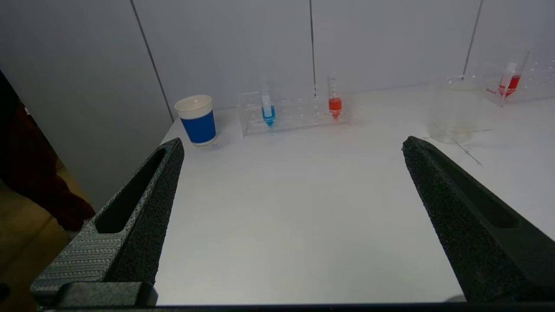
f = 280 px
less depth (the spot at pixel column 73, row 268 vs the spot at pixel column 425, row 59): the spot at pixel column 73, row 268
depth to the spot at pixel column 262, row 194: 17.2 inches
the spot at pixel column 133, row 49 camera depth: 27.8 inches
